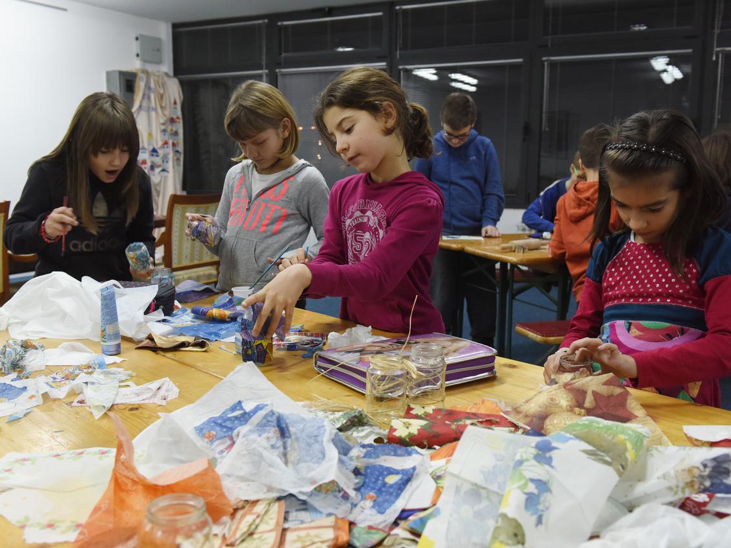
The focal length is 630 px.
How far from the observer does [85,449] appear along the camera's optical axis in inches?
40.1

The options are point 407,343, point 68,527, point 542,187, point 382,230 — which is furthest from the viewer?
point 542,187

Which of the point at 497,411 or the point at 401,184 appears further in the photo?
the point at 401,184

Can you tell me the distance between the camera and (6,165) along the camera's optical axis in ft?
20.3

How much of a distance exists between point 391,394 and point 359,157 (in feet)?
2.25

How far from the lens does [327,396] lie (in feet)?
4.09

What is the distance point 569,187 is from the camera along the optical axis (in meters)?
4.06

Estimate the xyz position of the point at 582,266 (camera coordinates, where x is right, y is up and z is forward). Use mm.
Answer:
(1059, 34, 3044)

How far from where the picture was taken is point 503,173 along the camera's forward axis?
6003 millimetres

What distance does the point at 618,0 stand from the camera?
5.30 m

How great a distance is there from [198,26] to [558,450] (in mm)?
7702

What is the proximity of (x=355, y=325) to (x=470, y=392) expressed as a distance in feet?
1.84

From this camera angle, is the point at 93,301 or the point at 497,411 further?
the point at 93,301

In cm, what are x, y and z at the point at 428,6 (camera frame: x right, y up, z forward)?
(62, 262, 612)

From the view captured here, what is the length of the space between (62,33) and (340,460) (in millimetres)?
6977

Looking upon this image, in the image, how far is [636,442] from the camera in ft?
2.51

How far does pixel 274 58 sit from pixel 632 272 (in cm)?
627

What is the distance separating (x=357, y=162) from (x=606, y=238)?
2.15 ft

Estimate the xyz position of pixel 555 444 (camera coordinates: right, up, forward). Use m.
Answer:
(0.23, -0.20, 0.74)

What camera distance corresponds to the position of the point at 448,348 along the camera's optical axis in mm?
1386

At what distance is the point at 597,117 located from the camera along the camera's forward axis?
5.57 meters

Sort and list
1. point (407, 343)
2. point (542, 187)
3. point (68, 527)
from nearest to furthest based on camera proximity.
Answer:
point (68, 527), point (407, 343), point (542, 187)

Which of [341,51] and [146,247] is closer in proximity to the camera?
[146,247]
